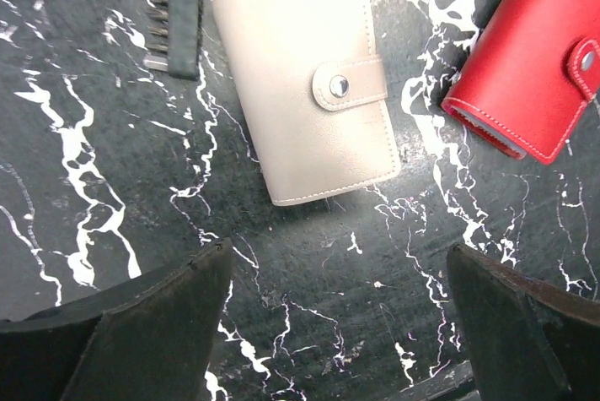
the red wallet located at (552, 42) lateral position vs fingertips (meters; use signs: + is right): +0.11
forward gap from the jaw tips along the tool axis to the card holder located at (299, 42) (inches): 3
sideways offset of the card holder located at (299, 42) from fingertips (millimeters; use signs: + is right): -17
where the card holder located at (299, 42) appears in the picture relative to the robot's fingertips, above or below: above
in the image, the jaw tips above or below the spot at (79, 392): above
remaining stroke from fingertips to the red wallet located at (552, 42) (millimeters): 101
